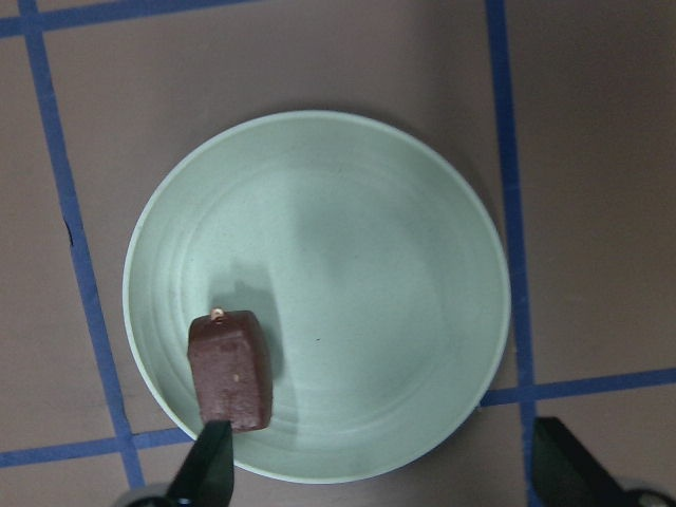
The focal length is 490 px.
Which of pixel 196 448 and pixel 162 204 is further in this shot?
pixel 162 204

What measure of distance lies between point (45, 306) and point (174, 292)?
7.1 centimetres

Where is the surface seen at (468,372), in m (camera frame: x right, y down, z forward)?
(0.066, 0.063, 0.257)

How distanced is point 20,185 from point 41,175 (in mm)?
12

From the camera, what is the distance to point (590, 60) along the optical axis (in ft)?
0.768

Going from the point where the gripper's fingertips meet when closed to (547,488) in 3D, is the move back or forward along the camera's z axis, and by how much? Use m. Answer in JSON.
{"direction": "back", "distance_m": 0.026}

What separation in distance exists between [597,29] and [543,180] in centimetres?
7.4

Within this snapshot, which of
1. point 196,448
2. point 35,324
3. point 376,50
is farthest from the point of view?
point 35,324

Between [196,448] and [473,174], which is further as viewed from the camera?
[473,174]

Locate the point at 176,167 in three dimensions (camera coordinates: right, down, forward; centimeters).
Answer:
(-7.8, -4.0, 23.1)

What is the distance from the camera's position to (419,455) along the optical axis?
0.844 ft

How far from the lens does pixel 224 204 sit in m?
0.239

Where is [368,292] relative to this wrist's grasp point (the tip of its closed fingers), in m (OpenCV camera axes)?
(0.001, -0.038, 0.092)

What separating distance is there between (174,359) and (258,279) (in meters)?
0.061

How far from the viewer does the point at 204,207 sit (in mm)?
239

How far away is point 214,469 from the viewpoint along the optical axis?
12.6cm

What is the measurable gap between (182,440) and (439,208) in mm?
188

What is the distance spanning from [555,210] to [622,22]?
0.093m

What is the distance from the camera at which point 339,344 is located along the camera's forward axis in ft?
0.846

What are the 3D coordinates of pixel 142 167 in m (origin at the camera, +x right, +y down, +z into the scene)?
(-0.100, -0.042, 0.243)

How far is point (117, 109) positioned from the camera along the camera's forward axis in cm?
23.8

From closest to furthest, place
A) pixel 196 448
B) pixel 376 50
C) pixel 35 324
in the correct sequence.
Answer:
pixel 196 448 → pixel 376 50 → pixel 35 324

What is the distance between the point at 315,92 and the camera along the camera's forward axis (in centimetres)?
23.6

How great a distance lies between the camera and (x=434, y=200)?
0.242 meters

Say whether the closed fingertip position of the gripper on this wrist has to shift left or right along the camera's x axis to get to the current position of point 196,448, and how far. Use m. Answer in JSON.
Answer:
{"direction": "left", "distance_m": 0.050}

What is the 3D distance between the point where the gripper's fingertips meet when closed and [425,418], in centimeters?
11.2

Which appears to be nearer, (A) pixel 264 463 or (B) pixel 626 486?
(A) pixel 264 463
